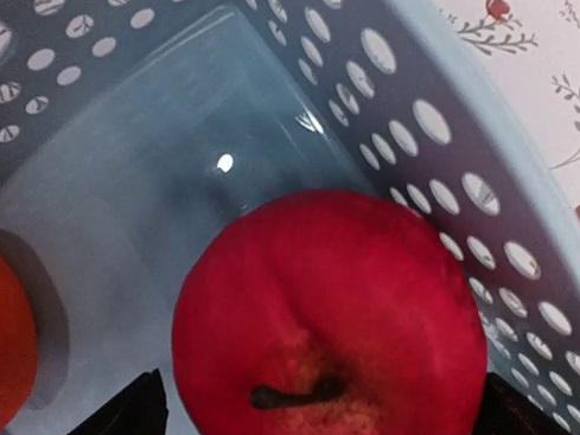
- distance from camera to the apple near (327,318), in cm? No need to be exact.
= 7
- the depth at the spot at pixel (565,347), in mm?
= 67
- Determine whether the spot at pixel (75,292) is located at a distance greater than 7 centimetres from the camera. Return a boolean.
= true
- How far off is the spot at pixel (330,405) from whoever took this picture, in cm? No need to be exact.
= 7
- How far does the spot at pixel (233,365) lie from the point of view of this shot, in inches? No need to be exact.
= 3
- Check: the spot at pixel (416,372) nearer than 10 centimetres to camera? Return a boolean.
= true
